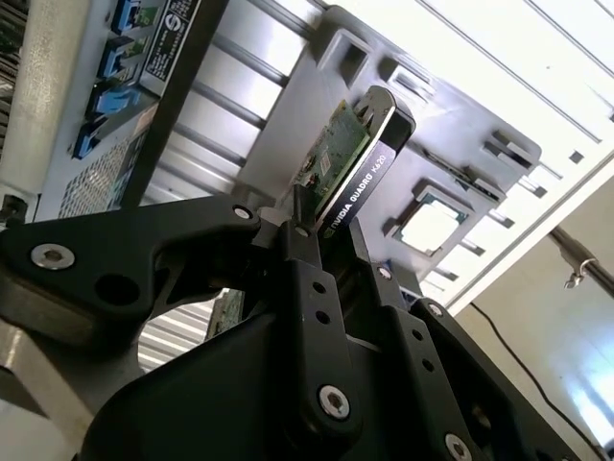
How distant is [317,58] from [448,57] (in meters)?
0.103

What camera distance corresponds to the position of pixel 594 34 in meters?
0.281

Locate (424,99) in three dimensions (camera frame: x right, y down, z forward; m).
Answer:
(0.087, -0.096, 0.278)

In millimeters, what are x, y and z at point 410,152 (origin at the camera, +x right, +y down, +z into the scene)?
(89, -66, 322)

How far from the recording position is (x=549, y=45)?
0.932 ft

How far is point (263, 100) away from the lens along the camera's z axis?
12.04 inches

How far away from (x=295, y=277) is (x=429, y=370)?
0.036m

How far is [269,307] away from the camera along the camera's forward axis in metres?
0.094

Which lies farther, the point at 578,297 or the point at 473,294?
the point at 578,297

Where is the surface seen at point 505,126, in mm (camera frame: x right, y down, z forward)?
(164, -85, 310)

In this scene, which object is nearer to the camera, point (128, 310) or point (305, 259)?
point (128, 310)

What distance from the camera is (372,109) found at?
13.1cm

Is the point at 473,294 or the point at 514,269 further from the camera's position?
the point at 514,269

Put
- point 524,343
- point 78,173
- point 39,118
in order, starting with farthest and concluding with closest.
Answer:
1. point 524,343
2. point 78,173
3. point 39,118

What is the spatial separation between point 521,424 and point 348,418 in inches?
1.77

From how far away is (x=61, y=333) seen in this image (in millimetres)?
62

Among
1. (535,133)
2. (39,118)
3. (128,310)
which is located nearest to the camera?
(128,310)

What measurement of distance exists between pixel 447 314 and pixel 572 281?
20.64 inches

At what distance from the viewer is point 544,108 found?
308 millimetres

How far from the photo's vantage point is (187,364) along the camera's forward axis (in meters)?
0.064

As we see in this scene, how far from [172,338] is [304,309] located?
16.80 inches

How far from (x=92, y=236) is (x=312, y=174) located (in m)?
0.095

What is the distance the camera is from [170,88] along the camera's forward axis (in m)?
0.283
